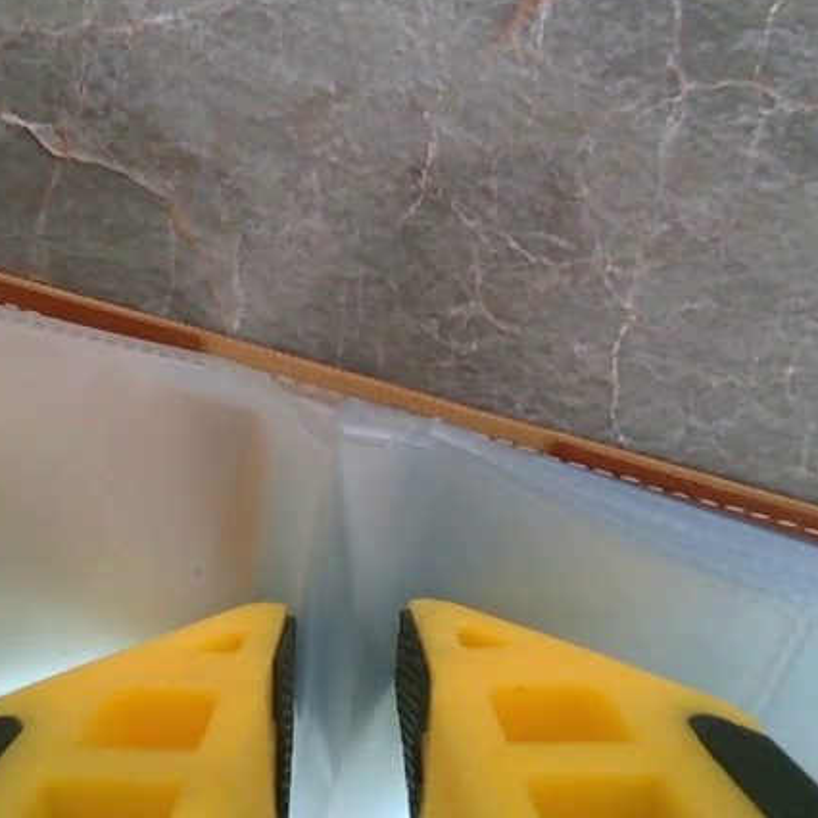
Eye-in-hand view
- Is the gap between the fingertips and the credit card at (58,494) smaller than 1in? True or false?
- false
